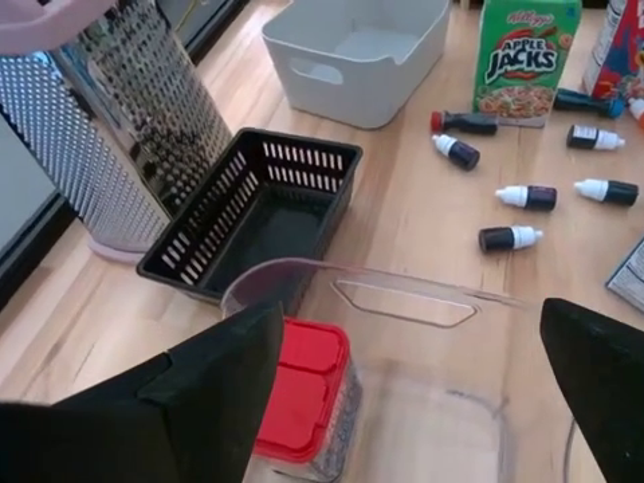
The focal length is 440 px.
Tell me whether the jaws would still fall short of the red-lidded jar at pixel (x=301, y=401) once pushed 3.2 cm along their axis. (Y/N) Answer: Y
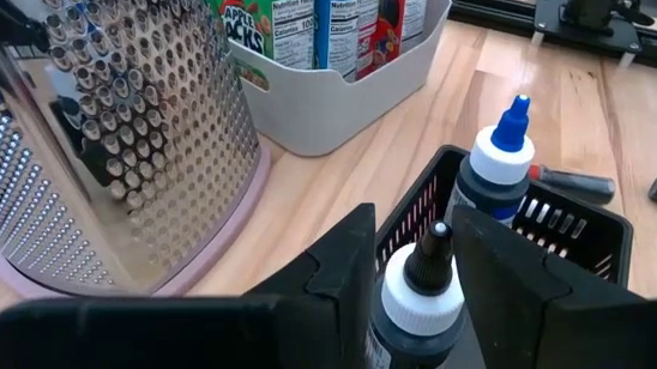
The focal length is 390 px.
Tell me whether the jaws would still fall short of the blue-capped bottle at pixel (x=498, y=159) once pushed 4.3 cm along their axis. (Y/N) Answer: Y
